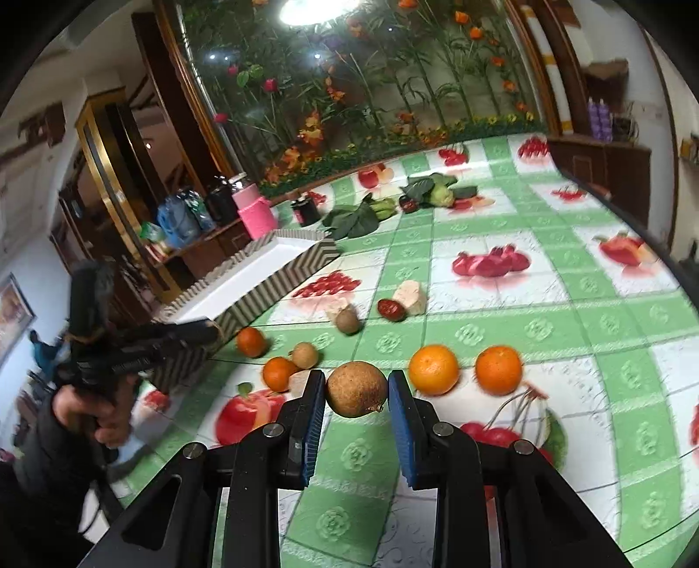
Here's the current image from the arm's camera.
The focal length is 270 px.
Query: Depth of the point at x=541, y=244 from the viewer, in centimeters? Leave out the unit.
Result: 24.7
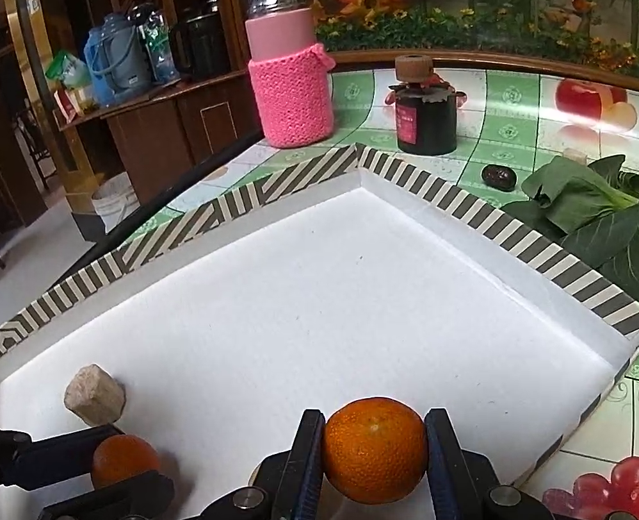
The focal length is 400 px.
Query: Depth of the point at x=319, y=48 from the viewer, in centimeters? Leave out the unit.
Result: 35.3
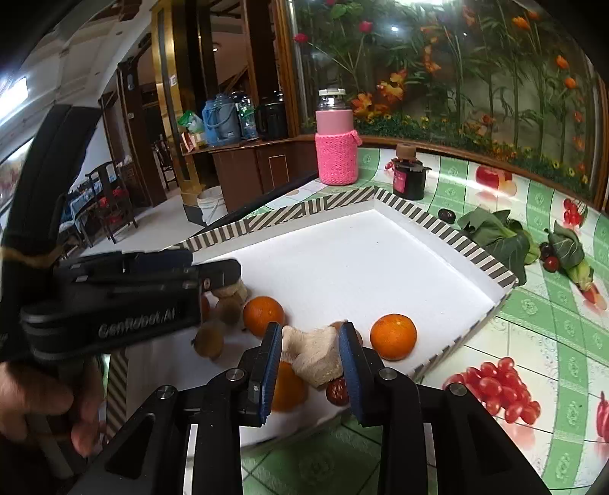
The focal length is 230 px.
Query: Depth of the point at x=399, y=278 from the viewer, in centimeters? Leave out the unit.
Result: 21.1
